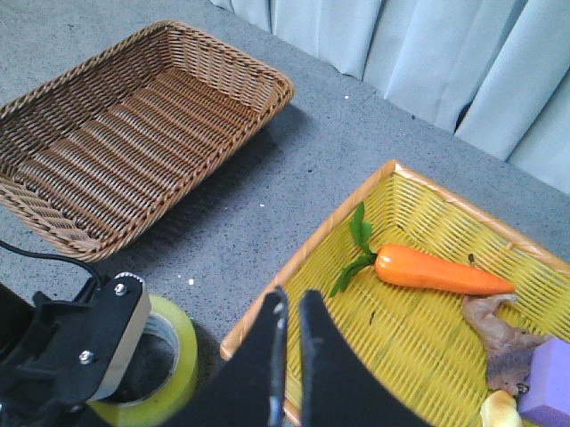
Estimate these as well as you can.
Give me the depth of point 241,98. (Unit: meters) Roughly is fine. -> 0.60 m
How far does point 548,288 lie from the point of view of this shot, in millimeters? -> 430 mm
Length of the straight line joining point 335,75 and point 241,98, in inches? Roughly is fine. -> 7 in
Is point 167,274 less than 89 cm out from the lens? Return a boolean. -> True
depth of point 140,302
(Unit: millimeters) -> 259 mm
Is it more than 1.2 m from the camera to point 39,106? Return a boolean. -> False
